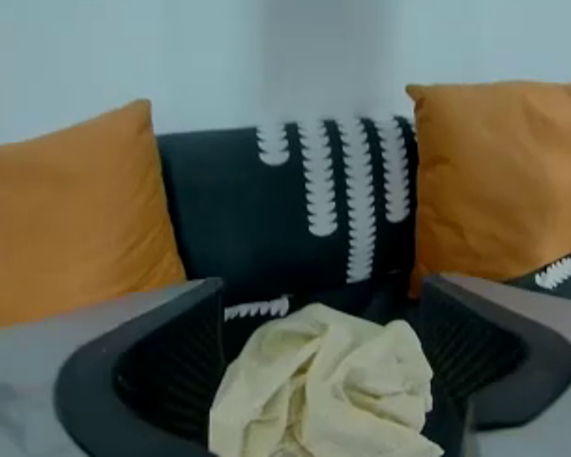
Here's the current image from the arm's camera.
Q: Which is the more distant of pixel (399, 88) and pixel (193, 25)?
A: pixel (399, 88)
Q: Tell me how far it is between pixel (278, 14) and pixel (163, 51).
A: 17.2 centimetres
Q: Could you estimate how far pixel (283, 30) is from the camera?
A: 33.3 centimetres
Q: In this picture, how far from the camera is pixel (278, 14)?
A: 31.7 centimetres
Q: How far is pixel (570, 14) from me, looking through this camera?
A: 32.8 centimetres
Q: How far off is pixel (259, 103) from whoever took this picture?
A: 39.9 centimetres
